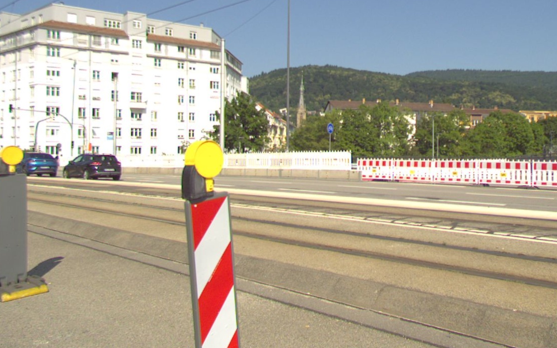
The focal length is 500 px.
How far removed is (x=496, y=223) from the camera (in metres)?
8.17

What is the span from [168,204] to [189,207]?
984 mm

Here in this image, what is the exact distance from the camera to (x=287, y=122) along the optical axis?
109 ft

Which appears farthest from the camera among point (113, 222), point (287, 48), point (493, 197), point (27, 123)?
point (27, 123)

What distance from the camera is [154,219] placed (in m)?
9.70

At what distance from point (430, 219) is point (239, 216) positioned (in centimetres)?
355

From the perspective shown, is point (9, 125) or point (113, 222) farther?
point (9, 125)

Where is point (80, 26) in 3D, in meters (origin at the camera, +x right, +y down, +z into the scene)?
(-30.42, -22.39, 81.66)

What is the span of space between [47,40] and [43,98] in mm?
8256

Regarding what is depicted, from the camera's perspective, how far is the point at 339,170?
2547 cm

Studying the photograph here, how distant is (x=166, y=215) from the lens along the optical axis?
400 inches

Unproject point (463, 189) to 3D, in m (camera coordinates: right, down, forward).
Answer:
(7.37, 0.61, 19.40)

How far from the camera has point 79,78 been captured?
7930 cm

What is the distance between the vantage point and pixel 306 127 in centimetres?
7728

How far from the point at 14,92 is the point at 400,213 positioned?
278 feet

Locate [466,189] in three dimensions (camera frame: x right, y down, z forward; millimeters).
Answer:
(7468, 607, 19307)

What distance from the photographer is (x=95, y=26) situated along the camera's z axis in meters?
82.7

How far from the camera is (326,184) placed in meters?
23.9

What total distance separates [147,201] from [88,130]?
237 ft

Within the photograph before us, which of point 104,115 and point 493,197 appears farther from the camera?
point 104,115

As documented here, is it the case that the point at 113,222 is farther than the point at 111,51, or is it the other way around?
the point at 111,51

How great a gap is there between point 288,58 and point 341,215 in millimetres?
24647

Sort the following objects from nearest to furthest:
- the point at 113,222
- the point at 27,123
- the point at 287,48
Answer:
the point at 113,222 → the point at 287,48 → the point at 27,123
